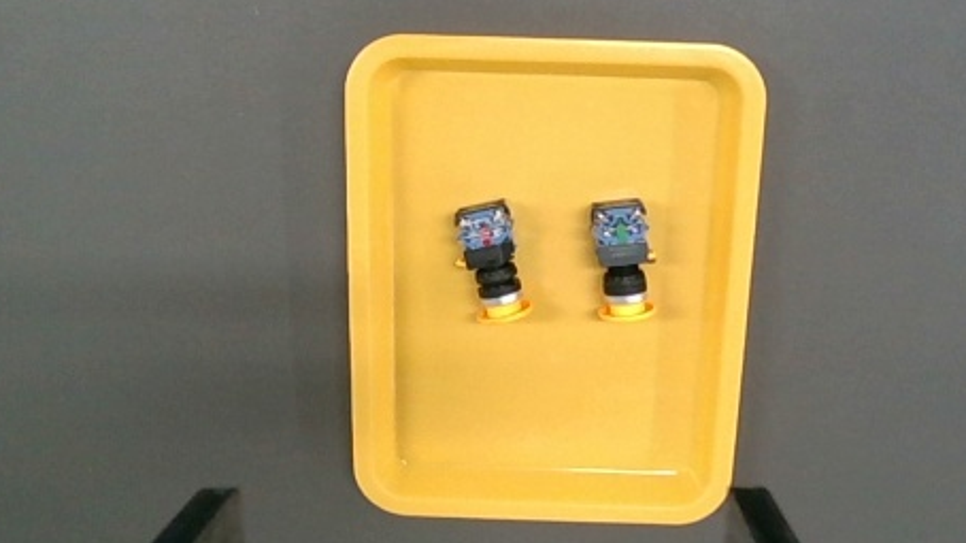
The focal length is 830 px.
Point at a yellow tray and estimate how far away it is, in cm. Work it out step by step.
Location: (562, 416)
Endpoints: (543, 517), (558, 40)
Apparent size = sqrt((558 - 543)**2 + (517 - 40)**2) = 477 px
Physical size ~ 33.1 cm
Depth = focal length * physical size / apparent size = 830 * 33.1 / 477 = 57.6 cm
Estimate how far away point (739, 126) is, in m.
0.520
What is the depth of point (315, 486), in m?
0.611
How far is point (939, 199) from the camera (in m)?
0.550
